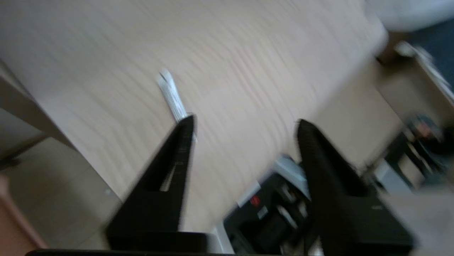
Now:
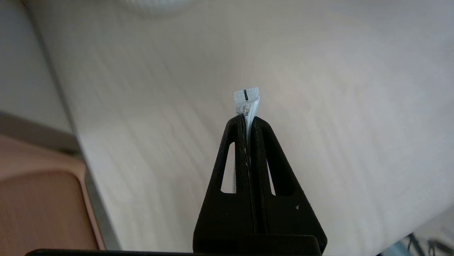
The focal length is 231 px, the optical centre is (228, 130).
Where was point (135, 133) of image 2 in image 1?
[93, 92]
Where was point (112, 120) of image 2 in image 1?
[68, 84]
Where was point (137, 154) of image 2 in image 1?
[99, 108]
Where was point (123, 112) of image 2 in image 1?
[76, 76]
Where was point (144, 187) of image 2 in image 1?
[113, 132]
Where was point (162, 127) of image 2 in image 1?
[116, 84]
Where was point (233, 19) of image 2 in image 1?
out of view
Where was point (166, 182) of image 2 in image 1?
[130, 125]
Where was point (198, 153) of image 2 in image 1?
[152, 100]
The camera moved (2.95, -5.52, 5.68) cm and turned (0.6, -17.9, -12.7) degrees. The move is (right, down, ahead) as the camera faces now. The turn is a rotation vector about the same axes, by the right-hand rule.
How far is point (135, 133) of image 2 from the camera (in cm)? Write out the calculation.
In image 1: (93, 92)
Lens distortion: small
Without the rotation = (93, 92) rotated by (-0.6, 17.9, 12.7) degrees = (186, 80)
Shift in y = 80 - 133 = -53 px
Pixels from centre = 80 - 130 = -50 px
Depth = (focal length * move down - pixels from centre * move ahead) / shift = (231 * (-5.52) - (-50) * 5.68) / (-53) = (-1275.12 - (-284)) / (-53) = -991.12 / (-53) = 18.7 cm
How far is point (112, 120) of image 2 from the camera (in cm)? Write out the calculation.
In image 1: (68, 84)
Lens distortion: small
Without the rotation = (68, 84) rotated by (-0.6, 17.9, 12.7) degrees = (169, 70)
Shift in x = 169 - 112 = 57 px
Pixels from centre = 169 - 228 = -59 px
Depth = (focal length * move right - pixels from centre * move ahead) / shift = (231 * 2.95 - (-59) * 5.68) / 57 = (681.45 - (-335.12)) / 57 = 1016.57 / 57 = 17.8 cm
